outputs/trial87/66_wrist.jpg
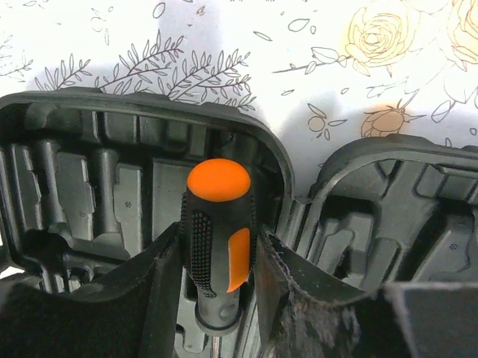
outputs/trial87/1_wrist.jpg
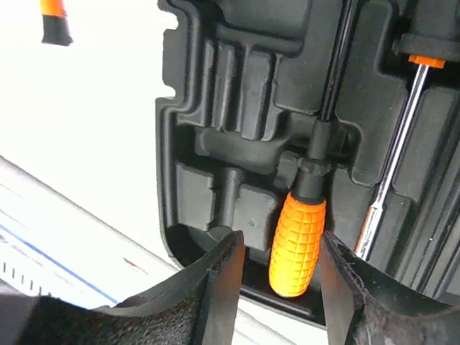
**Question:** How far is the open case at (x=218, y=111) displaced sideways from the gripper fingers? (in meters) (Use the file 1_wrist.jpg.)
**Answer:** 0.03 to the left

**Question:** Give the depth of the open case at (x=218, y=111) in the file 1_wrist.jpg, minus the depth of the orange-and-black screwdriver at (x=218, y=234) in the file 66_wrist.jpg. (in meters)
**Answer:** 0.06

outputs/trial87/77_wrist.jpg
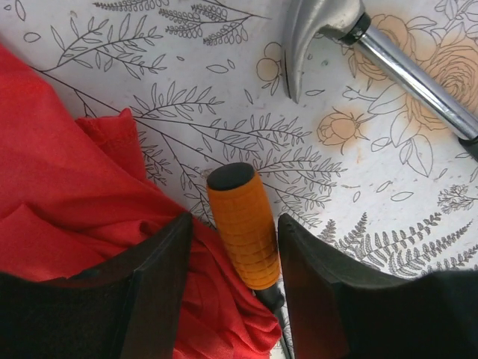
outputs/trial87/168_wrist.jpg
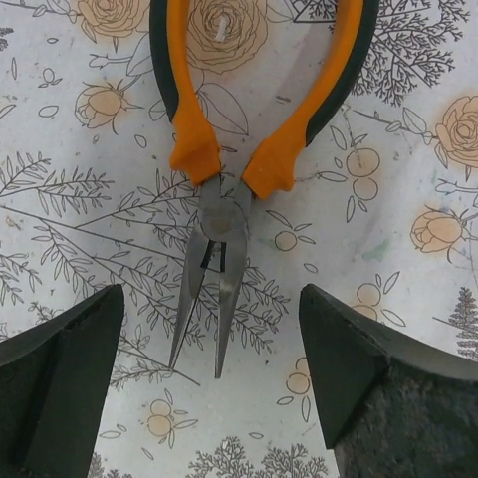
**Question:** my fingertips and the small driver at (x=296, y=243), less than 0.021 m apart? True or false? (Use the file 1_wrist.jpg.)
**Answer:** false

